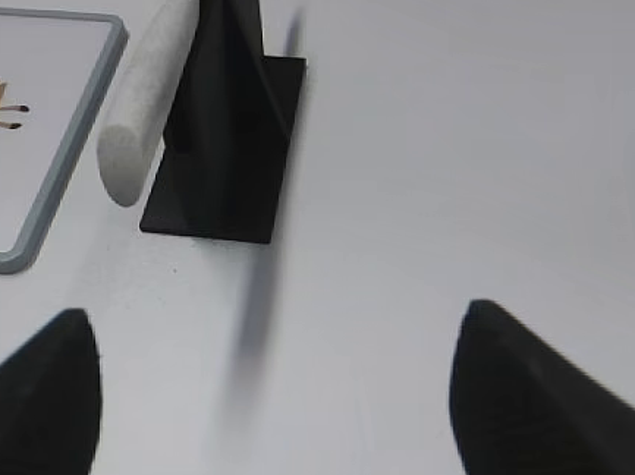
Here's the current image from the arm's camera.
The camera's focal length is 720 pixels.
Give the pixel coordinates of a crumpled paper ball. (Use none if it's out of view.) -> none
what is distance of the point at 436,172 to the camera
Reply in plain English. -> I'd estimate 17.4 inches.
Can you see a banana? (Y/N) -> N
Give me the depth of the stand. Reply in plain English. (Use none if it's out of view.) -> 16.1 inches or so.
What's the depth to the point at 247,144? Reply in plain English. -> Close to 17.7 inches.
